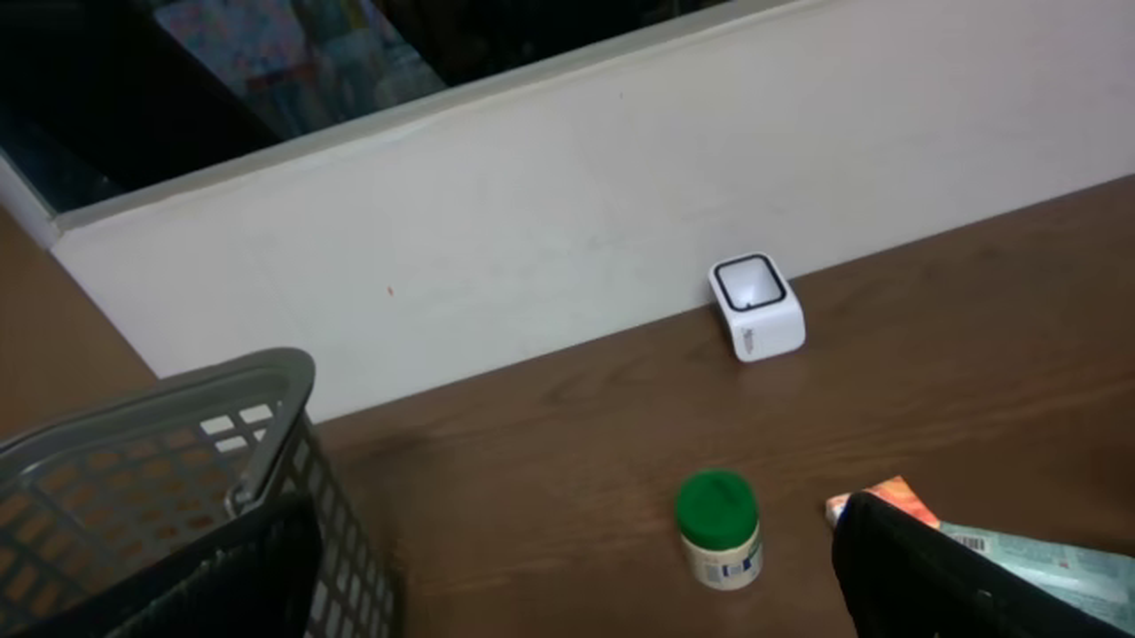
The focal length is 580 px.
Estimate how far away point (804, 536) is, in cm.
51.1
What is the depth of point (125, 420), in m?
0.458
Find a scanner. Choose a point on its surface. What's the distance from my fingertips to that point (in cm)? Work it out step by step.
Where the fingertips would meet: pixel (566, 523), depth ~ 9.5 cm
Scanner: pixel (758, 309), depth ~ 68.6 cm
Forward = object depth - fingertip depth = 68.6 - 9.5 = 59.1 cm
Right of the fingertips ~ 22.3 cm
Down from the fingertips ~ -4.6 cm
Total distance = sqrt(forward**2 + right**2 + down**2) = sqrt(59.1**2 + 22.3**2 + (-4.6)**2) = 63.3 cm
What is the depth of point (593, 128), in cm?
69.0
